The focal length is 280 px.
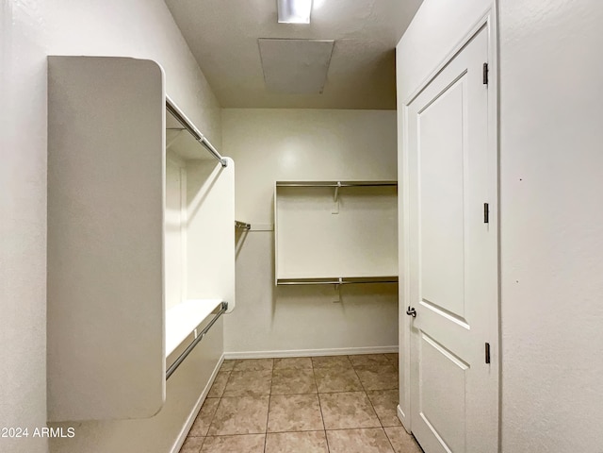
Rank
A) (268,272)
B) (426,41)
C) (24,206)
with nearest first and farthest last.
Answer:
(24,206) → (426,41) → (268,272)

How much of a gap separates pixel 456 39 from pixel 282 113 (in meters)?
1.96

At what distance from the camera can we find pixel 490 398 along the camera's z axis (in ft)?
3.58

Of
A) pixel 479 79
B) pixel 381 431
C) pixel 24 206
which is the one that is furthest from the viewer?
pixel 381 431

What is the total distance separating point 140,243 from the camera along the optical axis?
81 centimetres

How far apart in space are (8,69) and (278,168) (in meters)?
2.36

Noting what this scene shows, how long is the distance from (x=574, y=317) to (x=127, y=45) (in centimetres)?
183

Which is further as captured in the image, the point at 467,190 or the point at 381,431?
the point at 381,431

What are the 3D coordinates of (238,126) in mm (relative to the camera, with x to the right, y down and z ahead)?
(-651, -1033, 2961)

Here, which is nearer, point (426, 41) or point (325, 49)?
point (426, 41)

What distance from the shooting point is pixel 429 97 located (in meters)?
1.53

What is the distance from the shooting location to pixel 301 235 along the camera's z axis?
296 cm

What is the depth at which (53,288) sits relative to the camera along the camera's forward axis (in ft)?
2.54

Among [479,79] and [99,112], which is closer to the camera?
[99,112]

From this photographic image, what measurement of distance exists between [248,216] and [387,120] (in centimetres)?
180

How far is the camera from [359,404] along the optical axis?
83.6 inches

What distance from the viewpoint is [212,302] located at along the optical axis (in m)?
1.77

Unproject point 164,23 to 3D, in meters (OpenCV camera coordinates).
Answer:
(-0.75, -1.12, 1.57)

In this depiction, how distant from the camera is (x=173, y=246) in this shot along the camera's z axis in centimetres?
166

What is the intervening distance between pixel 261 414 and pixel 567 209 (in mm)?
2114

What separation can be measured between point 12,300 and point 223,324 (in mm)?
2371

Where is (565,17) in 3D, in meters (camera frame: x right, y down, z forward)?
(0.72, -0.57, 0.78)

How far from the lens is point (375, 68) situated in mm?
2266
